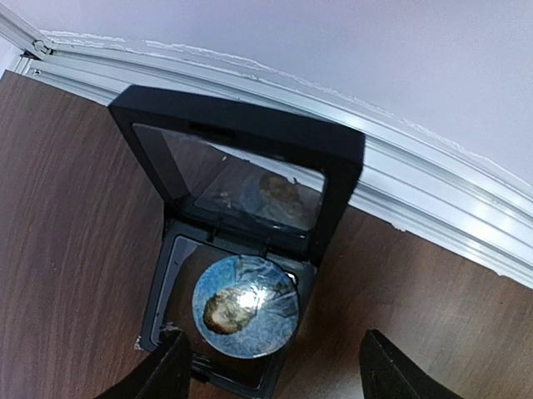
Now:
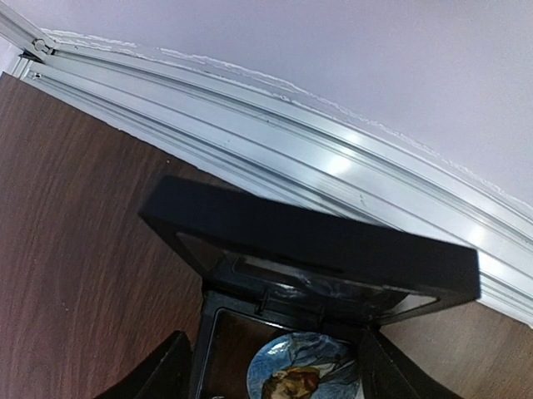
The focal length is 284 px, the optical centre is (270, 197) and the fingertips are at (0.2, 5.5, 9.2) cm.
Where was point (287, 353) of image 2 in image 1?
[232, 273]
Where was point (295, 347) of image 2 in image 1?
[240, 267]
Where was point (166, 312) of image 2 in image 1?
[138, 258]
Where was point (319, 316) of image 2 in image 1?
[264, 246]
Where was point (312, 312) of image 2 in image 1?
[258, 242]
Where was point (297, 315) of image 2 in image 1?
[245, 244]
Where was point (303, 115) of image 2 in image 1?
[270, 91]
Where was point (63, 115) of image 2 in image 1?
[60, 100]
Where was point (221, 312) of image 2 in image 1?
[179, 239]
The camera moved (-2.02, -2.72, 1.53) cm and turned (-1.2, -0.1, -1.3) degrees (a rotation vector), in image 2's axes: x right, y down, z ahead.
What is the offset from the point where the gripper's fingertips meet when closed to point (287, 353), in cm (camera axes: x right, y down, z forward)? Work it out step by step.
Match in image 1: (232, 273)
Lens distortion: too large to triangulate
Depth by eye ~ 8.8 cm
Right of the camera ~ 0.6 cm
Down from the camera ~ 5.4 cm
Offset = (right, down, depth) - fingertips = (0.6, 5.4, 8.8) - (0.2, 5.5, 9.2) = (0.4, -0.1, -0.4) cm
Is that point where the fingertips would close? yes
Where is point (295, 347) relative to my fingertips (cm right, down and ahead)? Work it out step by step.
Match in image 1: (240, 267)
Lens distortion: too large to triangulate
Depth by eye ~ 8.9 cm
Right of the camera ~ 0.9 cm
Down from the camera ~ 5.2 cm
Offset = (right, down, depth) - fingertips = (0.9, 5.2, 8.9) - (0.2, 5.5, 9.2) = (0.7, -0.3, -0.3) cm
Is that point where the fingertips would close? yes
